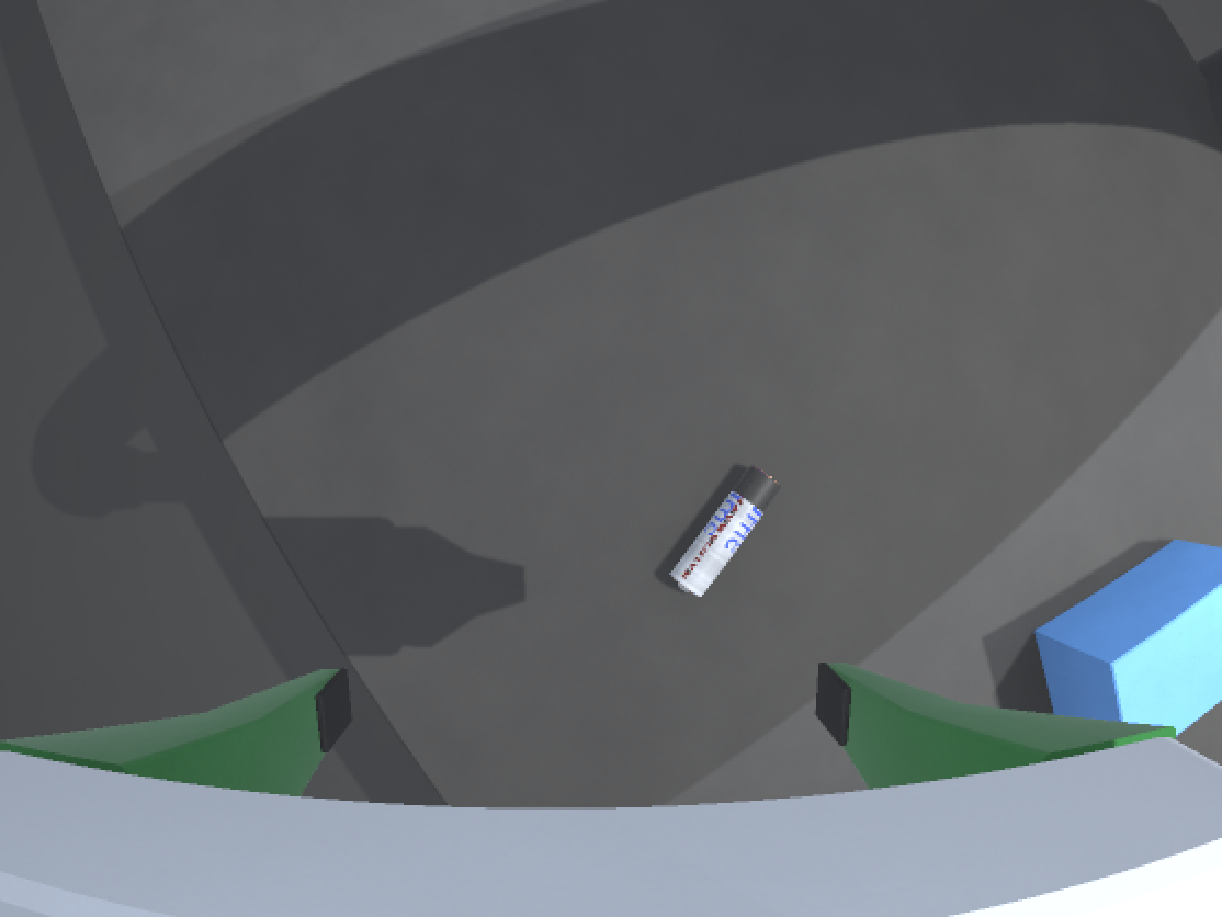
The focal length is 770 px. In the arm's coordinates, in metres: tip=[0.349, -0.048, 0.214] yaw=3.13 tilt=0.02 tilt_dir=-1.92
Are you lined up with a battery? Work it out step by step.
Battery: at (725, 531)
Going straight down, the gripper lands at: (579, 583)
Error right in the picture ≈ 0.052 m
Error up in the picture ≈ 0.021 m
Picture right, in the arm's axes = (cos(yaw), sin(yaw)) = (cos(3.13), sin(3.13)) = (-1.000, 0.012)
Picture up, in the arm's axes = (-sin(yaw), cos(yaw)) = (-0.012, -1.000)
Move = error right · picture right + error up · picture up = 0.052 · (-1.000, 0.012) + 0.021 · (-0.012, -1.000) = (-0.052, -0.020) m
Target = tip + move = (0.349, -0.048) + (-0.052, -0.020) = (0.297, -0.068) m
Distance to move = √((-0.052)² + (-0.020)²) = 0.056 m
Lined up (within 0.02 m)? 0.056 ≥ 0.02, so no
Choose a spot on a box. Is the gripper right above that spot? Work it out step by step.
Box: at (1159, 639)
Going straight down, the gripper lands at: (579, 583)
Error right in the picture ≈ 0.219 m
Error up in the picture ≈ -0.022 m
Picture right, in the arm's axes = (cos(yaw), sin(yaw)) = (cos(3.13), sin(3.13)) = (-1.000, 0.012)
Picture up, in the arm's axes = (-sin(yaw), cos(yaw)) = (-0.012, -1.000)
Move = error right · picture right + error up · picture up = 0.219 · (-1.000, 0.012) + (-0.022) · (-0.012, -1.000) = (-0.219, 0.025) m
Target = tip + move = (0.349, -0.048) + (-0.219, 0.025) = (0.130, -0.023) m
Distance to move = √((-0.219)² + 0.025²) = 0.220 m
Lined up (within 0.02 m)? 0.220 ≥ 0.02, so no
